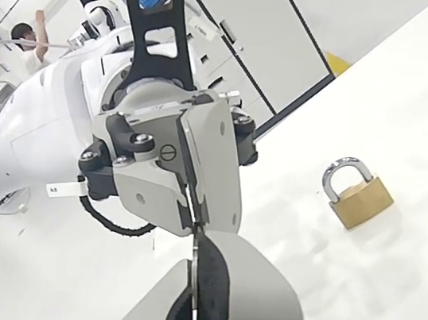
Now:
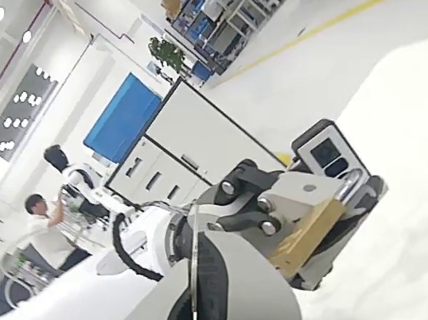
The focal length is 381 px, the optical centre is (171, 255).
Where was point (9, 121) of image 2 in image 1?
out of view
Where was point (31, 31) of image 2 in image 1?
out of view
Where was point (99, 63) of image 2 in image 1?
out of view
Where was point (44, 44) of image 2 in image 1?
out of view
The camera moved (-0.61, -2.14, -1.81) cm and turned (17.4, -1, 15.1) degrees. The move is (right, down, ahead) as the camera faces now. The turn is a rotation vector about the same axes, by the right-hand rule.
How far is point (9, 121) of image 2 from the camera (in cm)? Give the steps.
Same point in image 1: out of view, so can't triangulate
Depth ≈ 667.4 cm
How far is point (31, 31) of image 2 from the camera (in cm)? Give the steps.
Same point in image 1: out of view, so can't triangulate
Depth ≈ 644.1 cm
